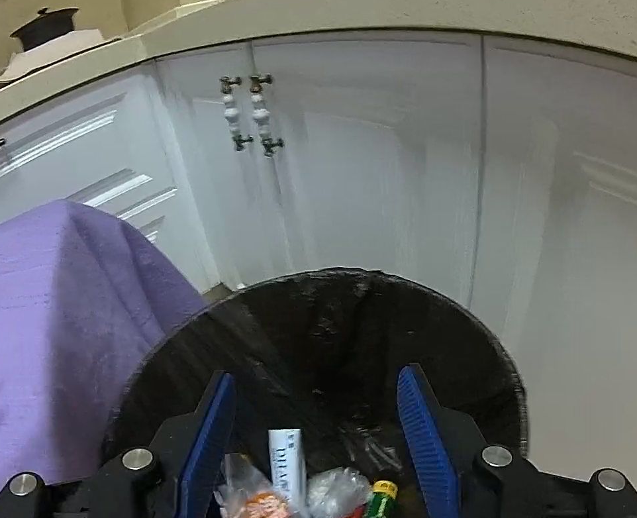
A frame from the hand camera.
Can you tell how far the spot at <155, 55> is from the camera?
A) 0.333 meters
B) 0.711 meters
B
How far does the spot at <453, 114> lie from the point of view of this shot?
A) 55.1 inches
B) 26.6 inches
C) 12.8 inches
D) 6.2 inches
C
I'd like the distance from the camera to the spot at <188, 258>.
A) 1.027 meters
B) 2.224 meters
A
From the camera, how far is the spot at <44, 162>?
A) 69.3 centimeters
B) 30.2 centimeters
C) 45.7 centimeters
A
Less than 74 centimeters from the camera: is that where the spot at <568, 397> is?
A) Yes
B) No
A
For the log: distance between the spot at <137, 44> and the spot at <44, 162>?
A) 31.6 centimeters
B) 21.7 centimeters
A
